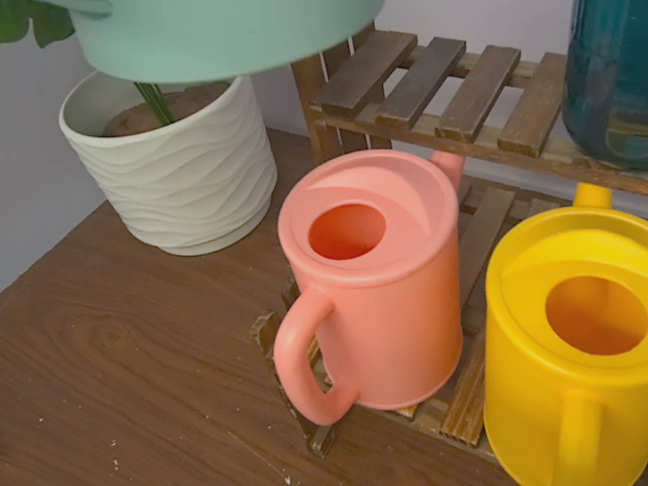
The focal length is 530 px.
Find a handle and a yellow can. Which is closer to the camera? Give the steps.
Handle: pixel (325, 408), depth ~ 29.7 cm
Yellow can: pixel (595, 281), depth ~ 23.6 cm
Compare the depths: 23.6 < 29.7
Closer: yellow can
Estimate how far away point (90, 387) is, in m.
0.559
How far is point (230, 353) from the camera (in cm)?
56.3
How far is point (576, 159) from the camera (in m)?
0.287
